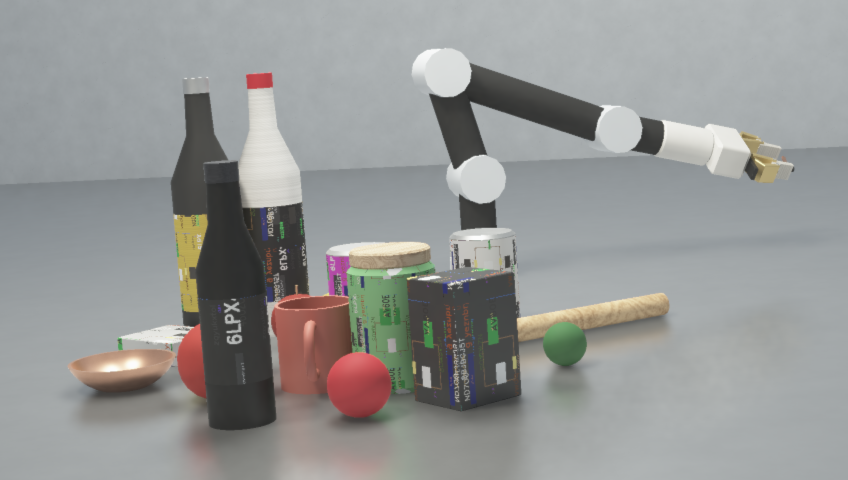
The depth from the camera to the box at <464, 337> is 127 centimetres.
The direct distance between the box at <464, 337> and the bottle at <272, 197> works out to 46 centimetres.
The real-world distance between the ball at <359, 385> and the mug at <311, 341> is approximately 11 centimetres.
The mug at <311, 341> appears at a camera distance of 134 centimetres.
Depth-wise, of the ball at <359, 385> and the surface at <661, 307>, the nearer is the ball at <359, 385>.
